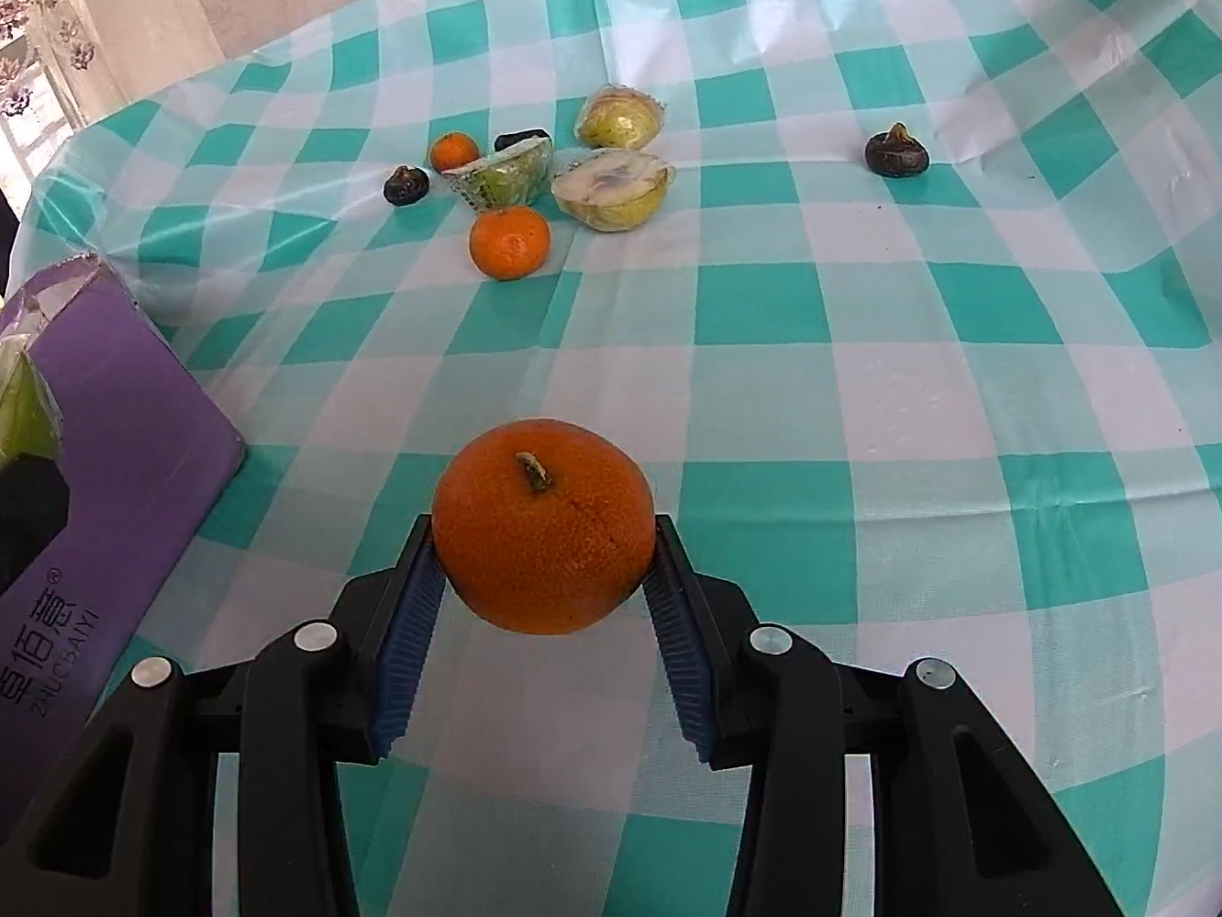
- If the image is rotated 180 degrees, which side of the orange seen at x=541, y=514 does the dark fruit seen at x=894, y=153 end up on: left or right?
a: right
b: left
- b
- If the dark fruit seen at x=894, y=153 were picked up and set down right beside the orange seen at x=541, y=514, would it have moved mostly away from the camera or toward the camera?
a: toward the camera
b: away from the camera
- a
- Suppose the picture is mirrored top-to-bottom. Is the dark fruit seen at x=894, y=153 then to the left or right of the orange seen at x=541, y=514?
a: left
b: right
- b
